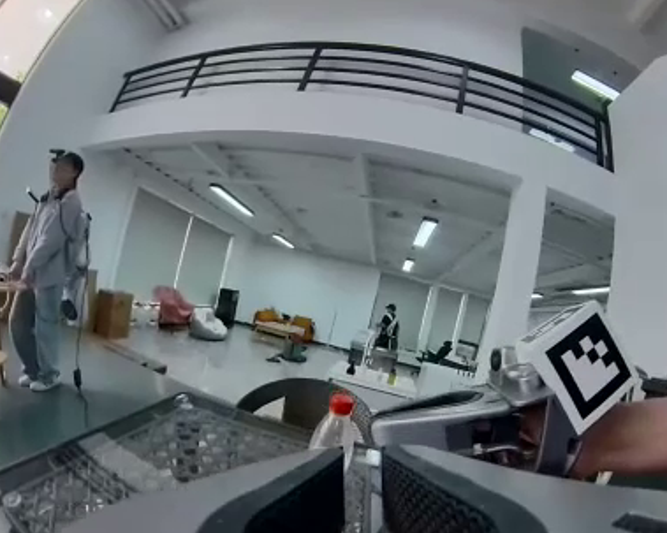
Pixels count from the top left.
Compare the depth of the surface at (298,141) and the surface at (557,245). Which is farther?
Answer:
surface at (557,245)
Is the gap between the camera and the surface at (129,176) smaller than 200 cm?
Answer:
No.
How far away does the surface at (572,125) sit from the point where this was shot, in cm?
Answer:
203
How far does the camera sit from the surface at (403,145), in cm?
Answer:
205
Of the surface at (136,189) and the surface at (453,303), which lies nearer to the camera?
Answer:
surface at (136,189)
